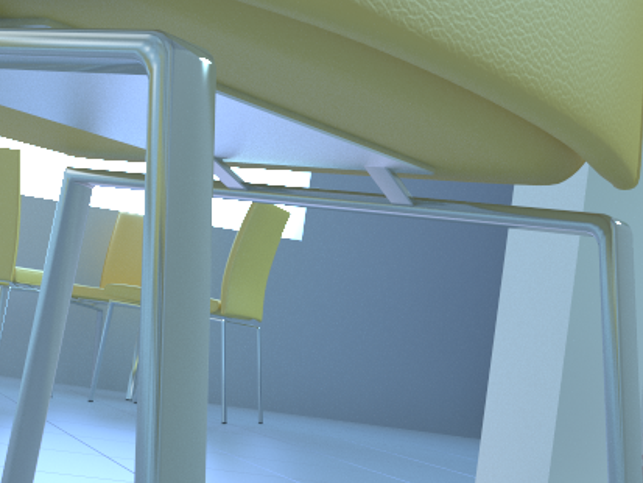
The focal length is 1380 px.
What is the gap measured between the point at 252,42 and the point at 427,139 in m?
0.17

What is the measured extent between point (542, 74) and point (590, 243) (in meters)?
0.64

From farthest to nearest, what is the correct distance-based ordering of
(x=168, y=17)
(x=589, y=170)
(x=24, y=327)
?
(x=24, y=327)
(x=589, y=170)
(x=168, y=17)

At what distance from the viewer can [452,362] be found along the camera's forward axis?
19.4ft

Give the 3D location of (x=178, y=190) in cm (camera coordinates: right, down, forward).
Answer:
(-4, -1, 40)

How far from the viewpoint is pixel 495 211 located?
72 centimetres

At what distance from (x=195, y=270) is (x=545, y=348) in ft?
2.75

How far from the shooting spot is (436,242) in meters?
5.91

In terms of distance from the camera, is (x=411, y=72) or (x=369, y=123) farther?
(x=369, y=123)

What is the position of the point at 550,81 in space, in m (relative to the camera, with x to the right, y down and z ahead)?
(0.09, -0.06, 0.56)

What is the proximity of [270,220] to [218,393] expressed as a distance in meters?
1.42

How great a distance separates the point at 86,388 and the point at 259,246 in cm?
127

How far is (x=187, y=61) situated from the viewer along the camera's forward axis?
0.41 metres

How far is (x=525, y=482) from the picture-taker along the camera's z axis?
1.20 metres

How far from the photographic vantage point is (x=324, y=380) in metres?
5.72

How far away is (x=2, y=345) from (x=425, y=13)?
498 cm

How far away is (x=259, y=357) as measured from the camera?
14.8 ft

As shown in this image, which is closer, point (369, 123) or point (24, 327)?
point (369, 123)

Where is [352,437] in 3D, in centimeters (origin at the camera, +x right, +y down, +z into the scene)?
(10, 64, 453)

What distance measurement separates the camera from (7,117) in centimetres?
77

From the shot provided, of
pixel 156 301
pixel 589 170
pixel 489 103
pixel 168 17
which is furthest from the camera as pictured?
pixel 589 170

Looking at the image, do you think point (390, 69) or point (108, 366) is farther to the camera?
point (108, 366)

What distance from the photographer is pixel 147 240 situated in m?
0.39
